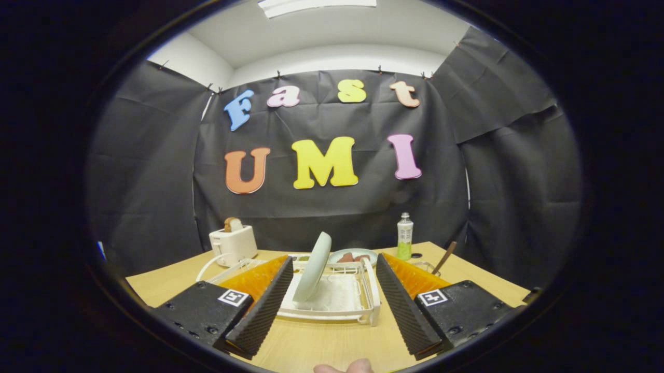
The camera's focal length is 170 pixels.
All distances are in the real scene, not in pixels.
dist the spot at (449, 90) to the spot at (415, 76): 14.1 inches
viewer distance to the spot at (449, 90): 30.6 inches
range to the spot at (415, 76): 37.9 inches
estimated depth of the spot at (221, 145): 34.1 inches
dist the spot at (380, 206) to the spot at (334, 287): 23.0 inches
camera-to-spot at (346, 196) distance: 35.2 inches
depth of the spot at (380, 206): 34.4 inches
